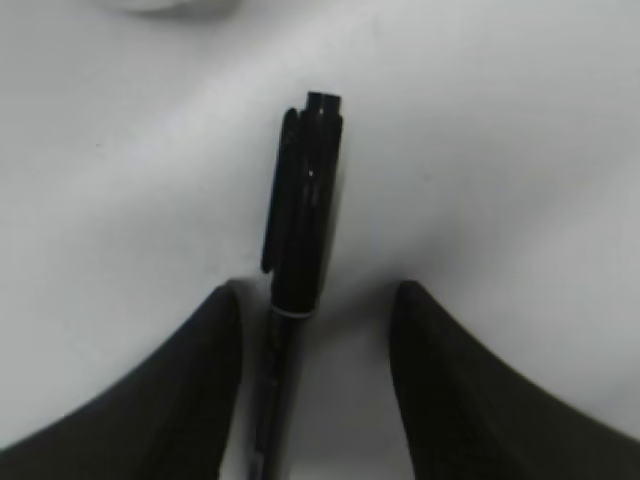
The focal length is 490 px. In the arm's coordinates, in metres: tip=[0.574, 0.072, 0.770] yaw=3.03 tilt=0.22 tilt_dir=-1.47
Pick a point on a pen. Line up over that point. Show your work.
Pen: at (305, 199)
Where the gripper would land: (317, 324)
Gap right in the picture: about -0.002 m
Gap up in the picture: about 0.034 m
Picture right, in the arm's axes = (cos(yaw), sin(yaw)) = (cos(3.03), sin(3.03)) = (-0.994, 0.111)
Picture up, in the arm's axes = (-sin(yaw), cos(yaw)) = (-0.111, -0.994)
Move = gap right * picture right + gap up * picture up = -0.002 * (-0.994, 0.111) + 0.034 * (-0.111, -0.994) = (-0.002, -0.034) m
New position = tip + move = (0.574, 0.072) + (-0.002, -0.034) = (0.572, 0.038) m
Length of the move = sqrt((-0.002)^2 + (-0.034)^2) = 0.034 m
Lined up to begin with (within 0.02 m)? 0.034 >= 0.02, so no
